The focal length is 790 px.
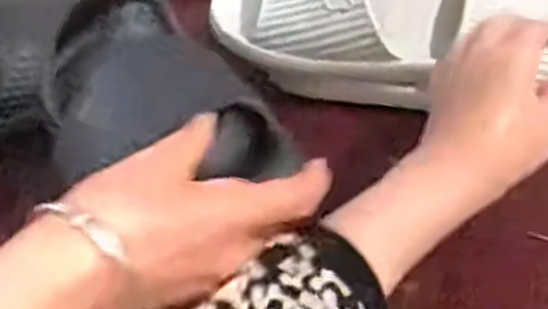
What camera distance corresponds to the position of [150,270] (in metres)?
0.32

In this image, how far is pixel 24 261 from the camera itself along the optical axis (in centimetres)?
29.8

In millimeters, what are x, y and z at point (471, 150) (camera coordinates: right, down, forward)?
(102, -2, 404)

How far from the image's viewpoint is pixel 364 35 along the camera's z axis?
0.56 metres

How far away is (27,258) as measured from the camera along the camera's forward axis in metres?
0.30

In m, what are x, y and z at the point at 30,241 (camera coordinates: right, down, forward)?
(-0.092, 0.033, 0.304)

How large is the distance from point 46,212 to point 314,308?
0.12 meters

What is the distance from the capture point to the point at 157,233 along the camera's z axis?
327 millimetres

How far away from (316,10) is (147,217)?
28.4 centimetres

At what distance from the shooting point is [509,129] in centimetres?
40.7

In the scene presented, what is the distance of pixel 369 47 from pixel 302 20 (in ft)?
0.18

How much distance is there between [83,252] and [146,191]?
41 mm

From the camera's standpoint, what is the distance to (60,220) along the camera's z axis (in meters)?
0.32

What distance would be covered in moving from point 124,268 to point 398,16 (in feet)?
1.16

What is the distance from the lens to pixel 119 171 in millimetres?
340

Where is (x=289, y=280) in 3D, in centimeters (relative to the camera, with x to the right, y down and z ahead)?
(0.7, 5.4, 34.0)

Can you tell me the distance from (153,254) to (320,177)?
0.09 meters

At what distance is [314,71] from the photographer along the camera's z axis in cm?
57.8
